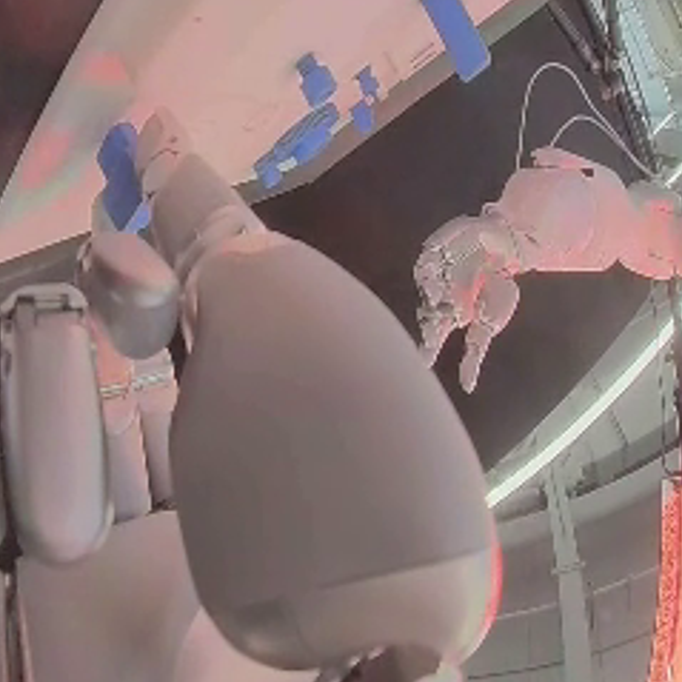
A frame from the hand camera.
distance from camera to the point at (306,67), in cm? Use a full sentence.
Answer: From where the picture was taken, the point at (306,67) is about 12.7 centimeters away.
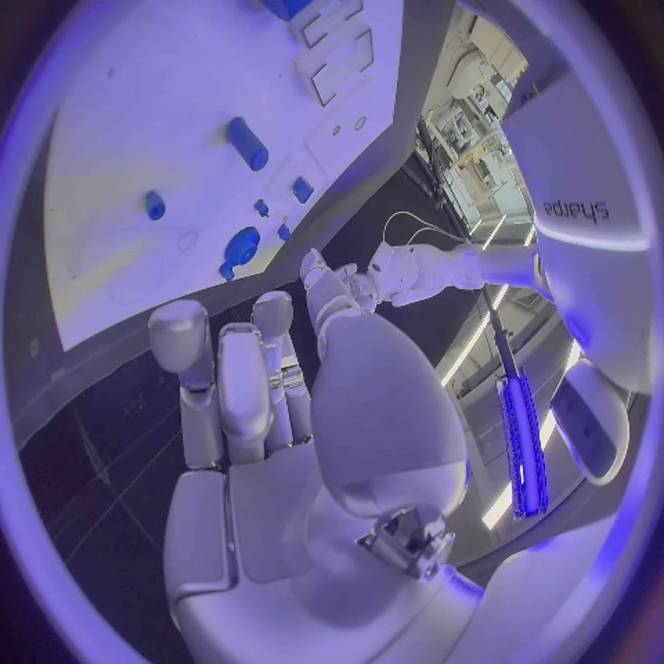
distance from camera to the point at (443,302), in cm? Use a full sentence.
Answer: From where the picture was taken, the point at (443,302) is about 113.1 centimeters away.
